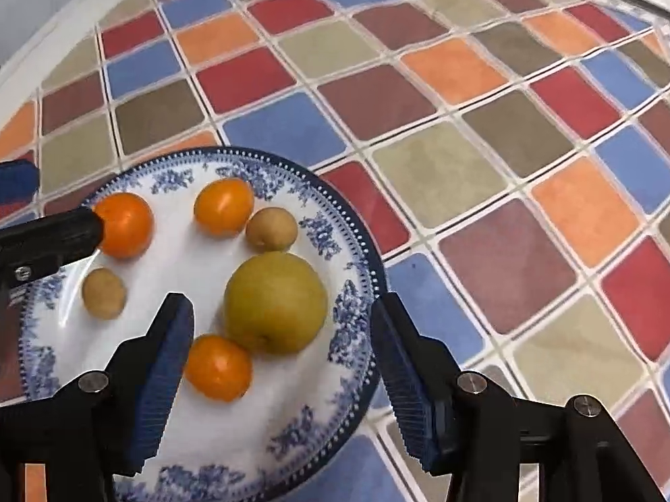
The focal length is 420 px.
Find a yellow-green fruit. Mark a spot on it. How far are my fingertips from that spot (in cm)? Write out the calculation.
Where the fingertips would meet: at (284, 306), depth ≈ 12.9 cm
Yellow-green fruit: at (273, 299), depth ≈ 17.3 cm
Ahead = object depth - fingertip depth = 17.3 - 12.9 = 4.4 cm
Right of the fingertips ≈ -0.4 cm
Down from the fingertips ≈ 1.0 cm
Straight-line distance = sqrt(ahead^2 + right^2 + down^2) = sqrt(4.4^2 + (-0.4)^2 + 1.0^2) = 4.5 cm
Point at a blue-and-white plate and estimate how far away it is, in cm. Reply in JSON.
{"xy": [225, 458], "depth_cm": 16.7}
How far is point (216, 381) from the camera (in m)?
0.172
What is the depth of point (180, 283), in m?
0.229
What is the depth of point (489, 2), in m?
0.354
